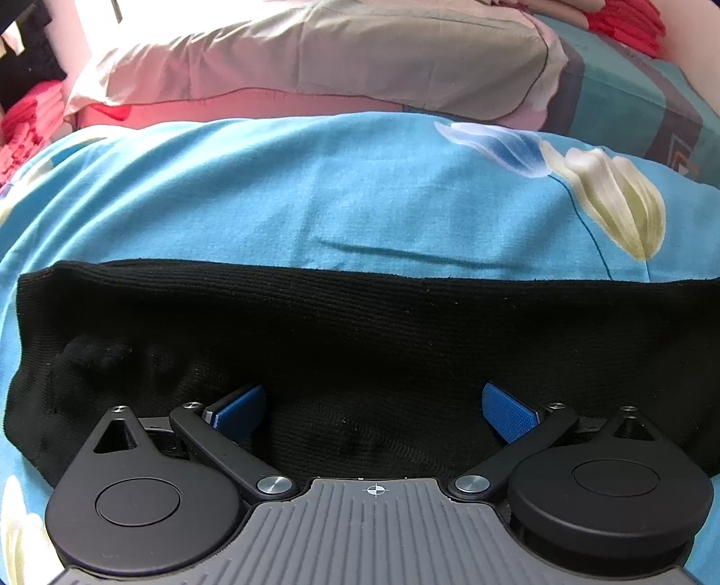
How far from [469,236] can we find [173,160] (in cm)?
22.4

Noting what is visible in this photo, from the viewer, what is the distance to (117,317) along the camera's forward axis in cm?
14.0

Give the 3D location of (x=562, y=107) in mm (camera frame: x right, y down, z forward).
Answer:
(398, -415, 529)

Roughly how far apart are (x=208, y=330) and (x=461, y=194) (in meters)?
0.159

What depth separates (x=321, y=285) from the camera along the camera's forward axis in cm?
14.5

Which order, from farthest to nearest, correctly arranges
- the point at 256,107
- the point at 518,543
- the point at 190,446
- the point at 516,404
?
the point at 256,107 > the point at 516,404 > the point at 190,446 > the point at 518,543

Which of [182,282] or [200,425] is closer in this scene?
[200,425]

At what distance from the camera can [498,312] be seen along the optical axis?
14.9cm

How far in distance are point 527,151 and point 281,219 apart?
0.184 m

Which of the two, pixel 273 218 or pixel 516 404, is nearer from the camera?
pixel 516 404

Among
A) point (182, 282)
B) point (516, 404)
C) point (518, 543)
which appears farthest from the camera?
point (182, 282)

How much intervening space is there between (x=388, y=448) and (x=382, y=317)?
2.26 inches

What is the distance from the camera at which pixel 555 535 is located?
4.3cm

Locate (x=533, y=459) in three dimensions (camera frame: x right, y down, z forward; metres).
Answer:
(0.037, 0.036, 0.066)

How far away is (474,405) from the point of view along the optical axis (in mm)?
142

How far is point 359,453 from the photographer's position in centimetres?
13.4

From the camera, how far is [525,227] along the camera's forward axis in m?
0.181

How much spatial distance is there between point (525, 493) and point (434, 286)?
0.106m

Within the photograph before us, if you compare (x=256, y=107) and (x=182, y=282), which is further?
(x=256, y=107)

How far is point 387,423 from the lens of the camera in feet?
0.455

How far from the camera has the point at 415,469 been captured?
0.132 meters

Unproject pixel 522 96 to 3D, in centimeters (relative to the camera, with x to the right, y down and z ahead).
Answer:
(30.1, -42.0, 52.9)

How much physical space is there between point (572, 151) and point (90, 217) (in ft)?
1.286
